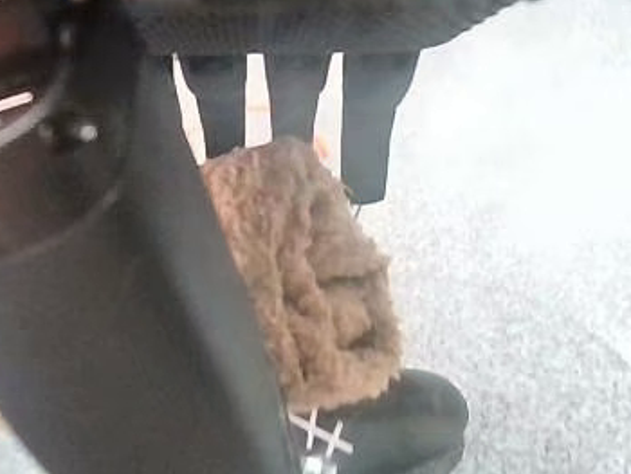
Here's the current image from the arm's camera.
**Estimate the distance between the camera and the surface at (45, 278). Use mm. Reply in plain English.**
From the lens, the surface at (45, 278) is about 62 mm away.

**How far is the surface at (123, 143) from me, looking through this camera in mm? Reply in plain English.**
In camera coordinates, the surface at (123, 143) has a depth of 61 mm.

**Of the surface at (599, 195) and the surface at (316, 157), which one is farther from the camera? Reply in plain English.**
When the surface at (316, 157) and the surface at (599, 195) are compared by camera distance, the farther is the surface at (599, 195).

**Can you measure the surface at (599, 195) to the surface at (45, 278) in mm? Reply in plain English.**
The estimated distance from the surface at (45, 278) to the surface at (599, 195) is 582 mm.

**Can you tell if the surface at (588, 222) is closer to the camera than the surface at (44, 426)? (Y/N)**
N

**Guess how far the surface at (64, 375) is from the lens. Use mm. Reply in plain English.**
The surface at (64, 375) lies at roughly 71 mm from the camera.

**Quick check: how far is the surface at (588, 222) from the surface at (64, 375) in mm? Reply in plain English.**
The segment joining the surface at (588, 222) and the surface at (64, 375) has a length of 562 mm.

